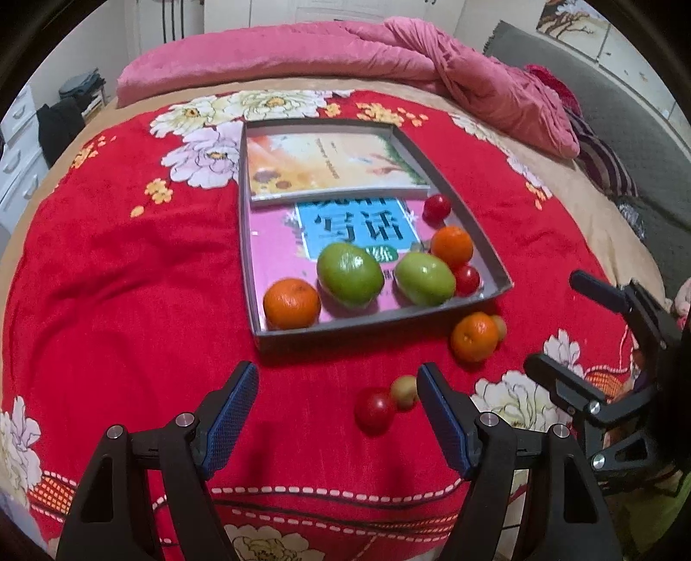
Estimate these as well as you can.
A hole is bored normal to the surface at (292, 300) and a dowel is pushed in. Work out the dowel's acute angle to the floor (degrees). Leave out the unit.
82
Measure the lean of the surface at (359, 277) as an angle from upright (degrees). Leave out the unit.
71
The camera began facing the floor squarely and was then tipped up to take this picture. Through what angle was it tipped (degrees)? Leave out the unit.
32
